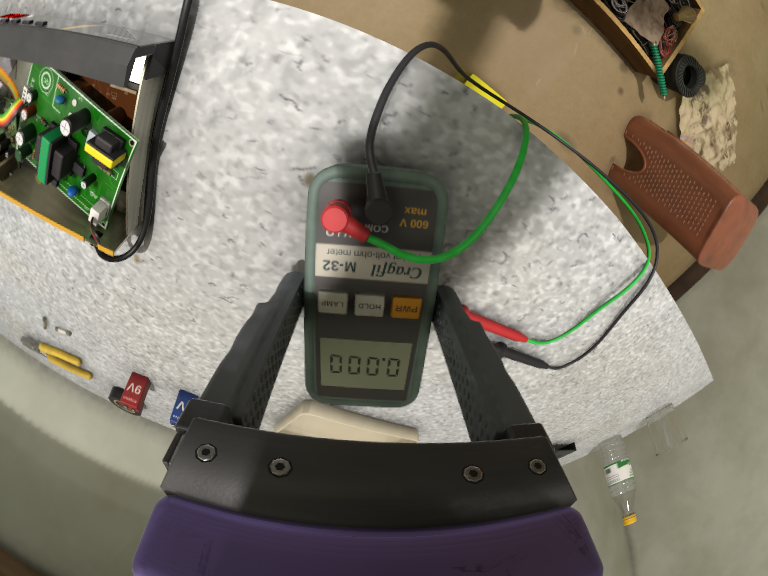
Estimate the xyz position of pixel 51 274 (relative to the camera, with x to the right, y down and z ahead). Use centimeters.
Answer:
(-32.9, -1.3, 19.0)

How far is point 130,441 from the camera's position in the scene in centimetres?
39.8

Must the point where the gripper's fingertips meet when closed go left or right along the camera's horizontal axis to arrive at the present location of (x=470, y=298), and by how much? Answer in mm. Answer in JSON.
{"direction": "right", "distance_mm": 67}

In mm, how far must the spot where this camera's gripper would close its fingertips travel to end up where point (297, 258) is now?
53

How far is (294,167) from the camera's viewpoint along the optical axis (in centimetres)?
14.6

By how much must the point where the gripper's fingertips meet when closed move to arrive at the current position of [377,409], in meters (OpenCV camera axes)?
(0.001, 0.133, 0.168)

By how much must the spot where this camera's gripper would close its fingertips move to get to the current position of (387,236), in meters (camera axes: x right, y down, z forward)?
(0.009, -0.024, -0.034)

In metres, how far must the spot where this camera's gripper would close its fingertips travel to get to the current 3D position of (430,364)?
0.130

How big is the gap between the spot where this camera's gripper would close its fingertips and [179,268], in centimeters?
13.8

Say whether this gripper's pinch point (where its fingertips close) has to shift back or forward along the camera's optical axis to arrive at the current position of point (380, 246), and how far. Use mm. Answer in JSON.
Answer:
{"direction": "back", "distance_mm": 46}

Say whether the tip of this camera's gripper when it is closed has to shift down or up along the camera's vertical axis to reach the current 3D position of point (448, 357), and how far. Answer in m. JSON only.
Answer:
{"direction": "down", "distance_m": 0.027}

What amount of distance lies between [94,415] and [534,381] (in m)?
0.713

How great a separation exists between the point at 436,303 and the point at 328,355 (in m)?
0.061

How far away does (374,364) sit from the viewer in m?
0.162

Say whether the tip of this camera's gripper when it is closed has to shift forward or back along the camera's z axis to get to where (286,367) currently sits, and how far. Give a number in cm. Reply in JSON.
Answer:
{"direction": "forward", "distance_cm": 10.7}

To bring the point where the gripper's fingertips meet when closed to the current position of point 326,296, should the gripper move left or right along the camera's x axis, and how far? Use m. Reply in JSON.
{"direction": "left", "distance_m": 0.018}

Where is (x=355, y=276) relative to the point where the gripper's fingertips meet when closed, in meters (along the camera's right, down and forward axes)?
(-0.005, -0.008, -0.027)

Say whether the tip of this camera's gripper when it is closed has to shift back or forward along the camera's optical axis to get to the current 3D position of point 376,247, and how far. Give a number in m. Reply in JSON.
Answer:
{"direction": "back", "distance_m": 0.032}

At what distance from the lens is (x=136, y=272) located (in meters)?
0.192

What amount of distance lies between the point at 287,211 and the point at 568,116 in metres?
0.972
